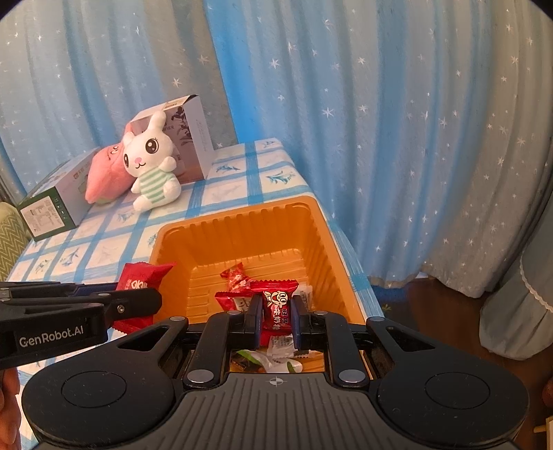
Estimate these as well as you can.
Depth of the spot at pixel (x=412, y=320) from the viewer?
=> I'd say 1.013 metres.
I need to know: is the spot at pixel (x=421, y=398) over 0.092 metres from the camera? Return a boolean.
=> false
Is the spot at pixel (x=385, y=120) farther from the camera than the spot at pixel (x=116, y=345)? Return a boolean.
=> true
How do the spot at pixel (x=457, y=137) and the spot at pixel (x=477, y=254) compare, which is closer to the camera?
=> That would be the spot at pixel (x=457, y=137).
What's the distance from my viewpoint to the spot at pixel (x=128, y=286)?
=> That's 0.161 metres.
